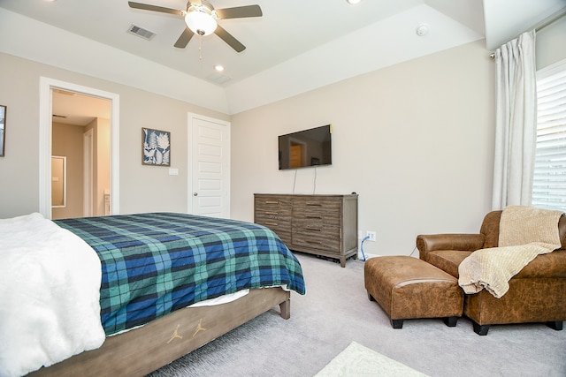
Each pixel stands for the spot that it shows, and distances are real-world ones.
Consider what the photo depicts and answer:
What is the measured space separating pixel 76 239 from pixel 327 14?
3115mm

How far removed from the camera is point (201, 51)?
11.7 feet

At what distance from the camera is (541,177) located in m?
2.28

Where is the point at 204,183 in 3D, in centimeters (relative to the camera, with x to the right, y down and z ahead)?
(-153, -10, 488)

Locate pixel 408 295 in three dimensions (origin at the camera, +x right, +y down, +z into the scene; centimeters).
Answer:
(87, 74, 174)

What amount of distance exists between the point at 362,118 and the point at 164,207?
3.48 meters

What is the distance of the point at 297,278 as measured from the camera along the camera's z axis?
6.14ft

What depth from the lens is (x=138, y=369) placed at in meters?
1.15

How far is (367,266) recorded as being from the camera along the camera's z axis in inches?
88.3

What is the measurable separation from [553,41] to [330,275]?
9.89 ft

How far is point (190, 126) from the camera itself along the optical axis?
4.64 m

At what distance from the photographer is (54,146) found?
609 cm

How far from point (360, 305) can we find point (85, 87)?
4.36m

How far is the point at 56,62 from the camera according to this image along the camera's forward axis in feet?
10.5

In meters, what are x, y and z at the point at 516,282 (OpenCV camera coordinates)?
(1.53, 0.61, 1.64)

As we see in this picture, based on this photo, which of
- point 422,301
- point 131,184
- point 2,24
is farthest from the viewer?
point 131,184

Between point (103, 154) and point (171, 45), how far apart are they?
351cm

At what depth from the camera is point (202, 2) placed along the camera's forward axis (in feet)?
6.98

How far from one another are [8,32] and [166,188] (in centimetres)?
254

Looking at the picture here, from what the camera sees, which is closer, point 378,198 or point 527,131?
point 527,131

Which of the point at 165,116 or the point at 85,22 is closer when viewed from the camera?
the point at 85,22

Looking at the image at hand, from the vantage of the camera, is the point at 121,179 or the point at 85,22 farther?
the point at 121,179

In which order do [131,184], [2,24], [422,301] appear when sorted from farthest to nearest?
[131,184], [2,24], [422,301]
